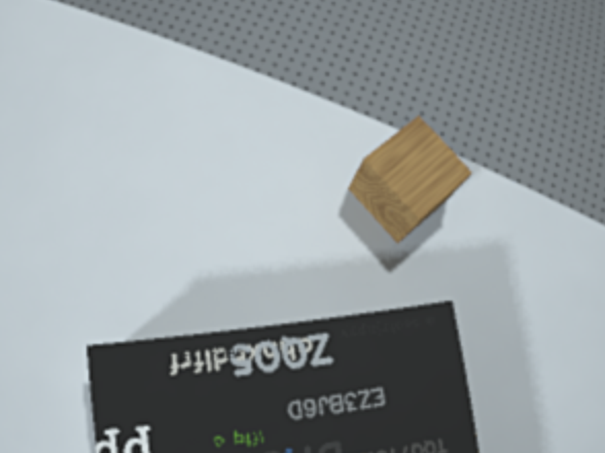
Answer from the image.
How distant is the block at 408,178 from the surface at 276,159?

Just about 7.3 centimeters.

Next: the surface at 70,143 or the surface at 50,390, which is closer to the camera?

The surface at 50,390, by the look of it.

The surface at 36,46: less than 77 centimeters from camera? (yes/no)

Yes.

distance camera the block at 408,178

About 27.6 centimeters.

